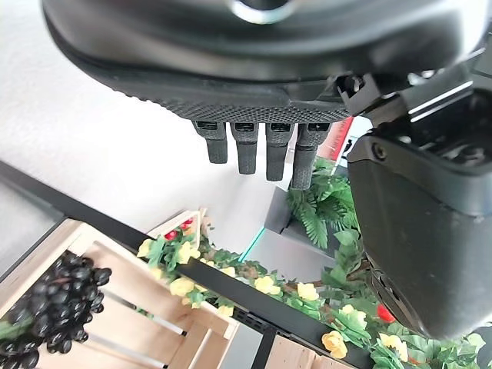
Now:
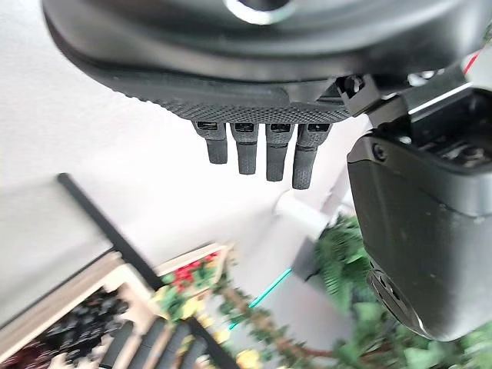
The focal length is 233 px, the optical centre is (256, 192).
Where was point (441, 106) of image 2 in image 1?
on the gripper
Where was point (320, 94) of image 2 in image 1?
on the gripper
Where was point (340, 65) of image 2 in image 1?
on the gripper
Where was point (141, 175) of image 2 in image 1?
[79, 140]
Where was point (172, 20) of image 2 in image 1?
on the gripper
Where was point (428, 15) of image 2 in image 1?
on the gripper
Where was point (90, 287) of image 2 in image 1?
[46, 258]
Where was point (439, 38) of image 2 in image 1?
on the gripper
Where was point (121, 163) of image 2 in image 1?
[48, 125]
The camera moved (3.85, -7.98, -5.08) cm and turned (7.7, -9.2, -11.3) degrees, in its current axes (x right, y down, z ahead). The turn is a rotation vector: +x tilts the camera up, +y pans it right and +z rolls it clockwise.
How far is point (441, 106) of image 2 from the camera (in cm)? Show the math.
In image 1: it moves with the camera, so can't triangulate
Depth ~ 5.3 cm
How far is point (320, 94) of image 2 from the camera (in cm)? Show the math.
In image 1: it moves with the camera, so can't triangulate
Depth ~ 6.0 cm
